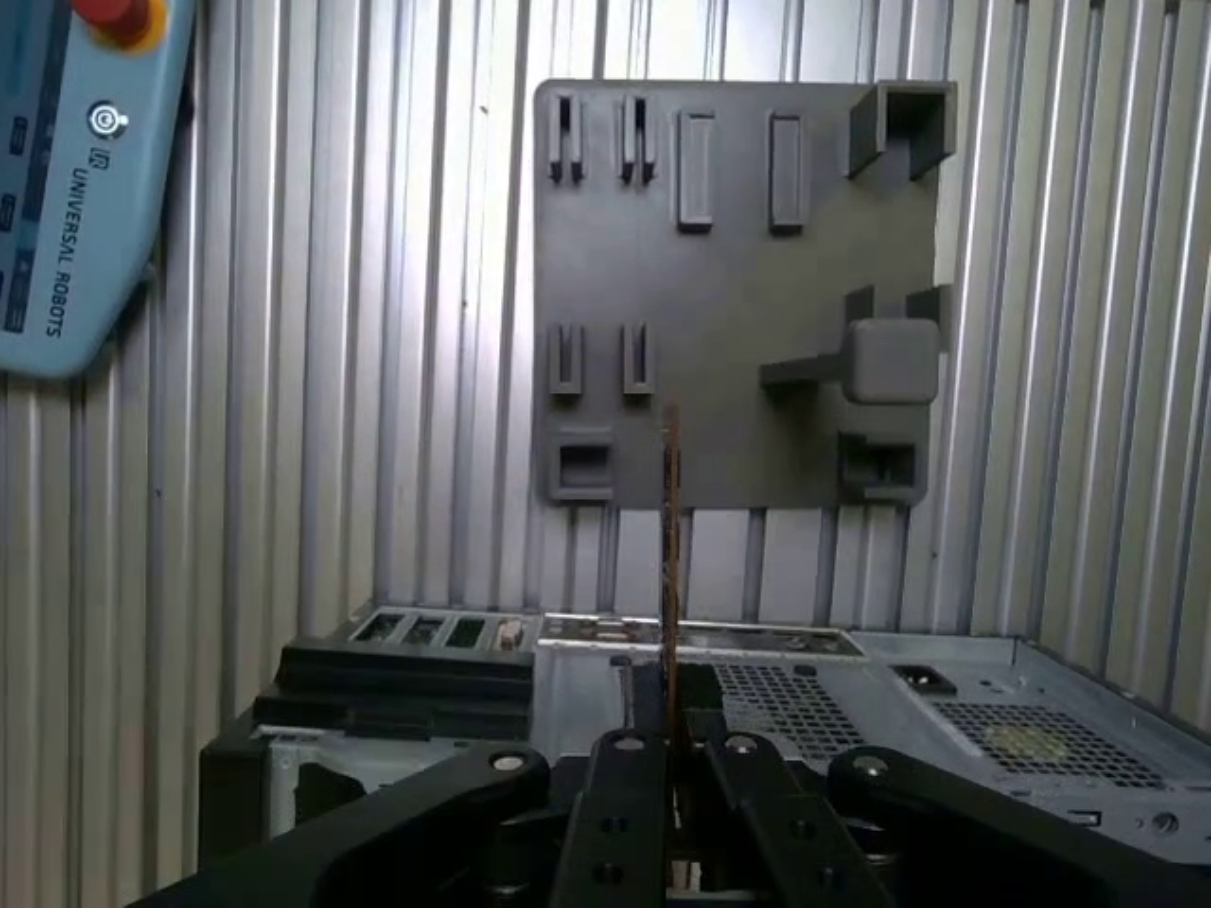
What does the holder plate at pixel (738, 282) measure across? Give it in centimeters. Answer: 19.8
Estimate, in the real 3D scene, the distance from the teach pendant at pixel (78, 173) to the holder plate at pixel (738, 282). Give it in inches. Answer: 12.4
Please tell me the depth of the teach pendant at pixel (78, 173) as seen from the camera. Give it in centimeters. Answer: 34.1
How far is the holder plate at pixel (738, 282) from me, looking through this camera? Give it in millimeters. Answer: 380
